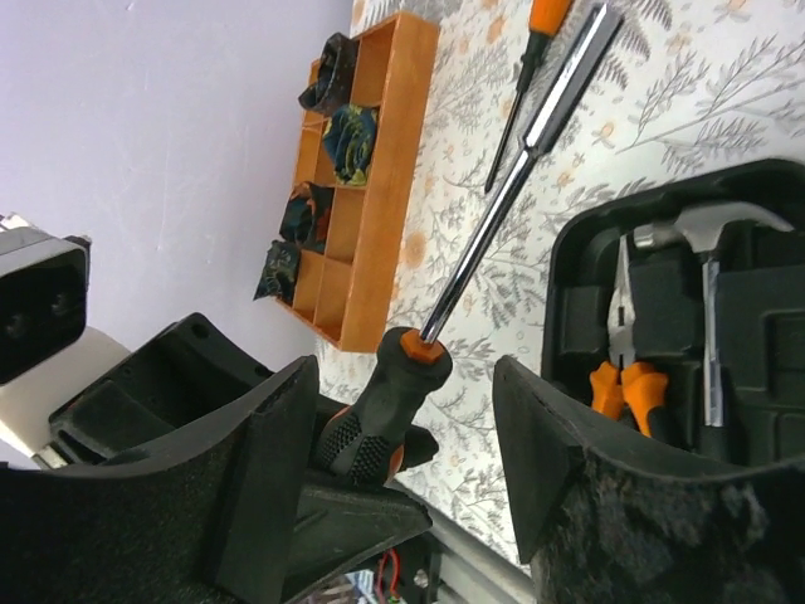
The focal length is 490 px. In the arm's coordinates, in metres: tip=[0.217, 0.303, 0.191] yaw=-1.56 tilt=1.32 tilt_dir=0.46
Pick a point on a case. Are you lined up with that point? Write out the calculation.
Case: at (761, 282)
Spot straight below the gripper: (407, 369)
Gap right in the picture ≈ 0.032 m
Gap up in the picture ≈ 0.040 m
Picture right, in the arm's axes = (cos(yaw), sin(yaw)) = (cos(-1.56), sin(-1.56)) = (0.011, -1.000)
Picture up, in the arm's axes = (-sin(yaw), cos(yaw)) = (1.000, 0.011)
Move = gap right × picture right + gap up × picture up = 0.032 × (0.011, -1.000) + 0.040 × (1.000, 0.011) = (0.040, -0.032) m
Goal = tip + move = (0.217, 0.303) + (0.040, -0.032) = (0.257, 0.271) m
Length of the move = √(0.040² + (-0.032)²) = 0.051 m
Lined up (within 0.02 m)? 0.051 ≥ 0.02, so no
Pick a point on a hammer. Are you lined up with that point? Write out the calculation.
Hammer: at (699, 225)
Spot straight below the gripper: (407, 369)
Gap right in the picture ≈ 0.010 m
Gap up in the picture ≈ 0.073 m
Picture right, in the arm's axes = (cos(yaw), sin(yaw)) = (cos(-1.56), sin(-1.56)) = (0.011, -1.000)
Picture up, in the arm's axes = (-sin(yaw), cos(yaw)) = (1.000, 0.011)
Move = gap right × picture right + gap up × picture up = 0.010 × (0.011, -1.000) + 0.073 × (1.000, 0.011) = (0.073, -0.009) m
Goal = tip + move = (0.217, 0.303) + (0.073, -0.009) = (0.290, 0.294) m
Length of the move = √(0.073² + (-0.009)²) = 0.074 m
Lined up (within 0.02 m)? 0.074 ≥ 0.02, so no
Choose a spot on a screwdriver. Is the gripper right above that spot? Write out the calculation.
Screwdriver: at (549, 24)
Spot straight below the gripper: (407, 369)
Gap right in the picture ≈ -0.079 m (measured in the arm's xy plane; from this camera angle, the point appears right of the landing spot)
Gap up in the picture ≈ 0.254 m
Picture right, in the arm's axes = (cos(yaw), sin(yaw)) = (cos(-1.56), sin(-1.56)) = (0.011, -1.000)
Picture up, in the arm's axes = (-sin(yaw), cos(yaw)) = (1.000, 0.011)
Move = gap right × picture right + gap up × picture up = -0.079 × (0.011, -1.000) + 0.254 × (1.000, 0.011) = (0.253, 0.082) m
Goal = tip + move = (0.217, 0.303) + (0.253, 0.082) = (0.470, 0.385) m
Length of the move = √(0.253² + 0.082²) = 0.266 m
Lined up (within 0.02 m)? 0.266 ≥ 0.02, so no
